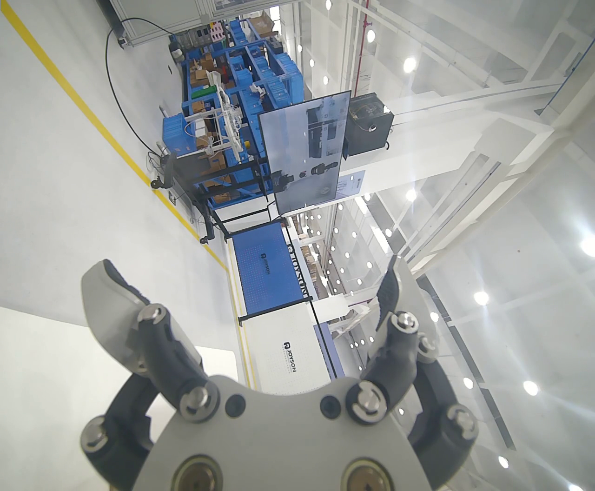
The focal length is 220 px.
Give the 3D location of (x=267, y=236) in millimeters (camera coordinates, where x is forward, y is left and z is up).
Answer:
(3700, 272, 210)

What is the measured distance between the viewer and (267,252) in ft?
11.799

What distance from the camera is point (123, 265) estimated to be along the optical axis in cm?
124.3

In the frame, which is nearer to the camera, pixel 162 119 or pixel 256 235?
pixel 162 119

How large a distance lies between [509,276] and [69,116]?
668.2cm

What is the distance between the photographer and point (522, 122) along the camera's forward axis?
2966mm

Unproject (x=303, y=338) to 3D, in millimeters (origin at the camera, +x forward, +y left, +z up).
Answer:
(2996, -261, -1201)

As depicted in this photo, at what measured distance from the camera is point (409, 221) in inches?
249.77

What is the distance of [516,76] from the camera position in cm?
288.3

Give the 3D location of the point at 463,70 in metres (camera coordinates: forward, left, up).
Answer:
(3.348, -2.937, 2.928)

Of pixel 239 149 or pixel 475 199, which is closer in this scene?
pixel 239 149

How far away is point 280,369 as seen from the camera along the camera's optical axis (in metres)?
2.899

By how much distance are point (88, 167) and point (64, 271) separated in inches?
25.93

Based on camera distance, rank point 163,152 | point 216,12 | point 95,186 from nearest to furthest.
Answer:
point 95,186
point 216,12
point 163,152

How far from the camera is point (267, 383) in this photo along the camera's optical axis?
286.2cm

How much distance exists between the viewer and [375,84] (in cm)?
504.9

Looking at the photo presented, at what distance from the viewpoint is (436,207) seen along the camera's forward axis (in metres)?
5.235

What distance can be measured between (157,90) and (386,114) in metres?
2.898

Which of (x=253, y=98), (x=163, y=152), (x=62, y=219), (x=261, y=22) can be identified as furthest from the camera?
(x=261, y=22)

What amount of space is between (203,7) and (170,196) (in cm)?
161.1

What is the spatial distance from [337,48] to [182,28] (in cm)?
514.3

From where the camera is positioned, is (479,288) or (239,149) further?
(479,288)

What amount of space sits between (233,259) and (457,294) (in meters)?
5.617
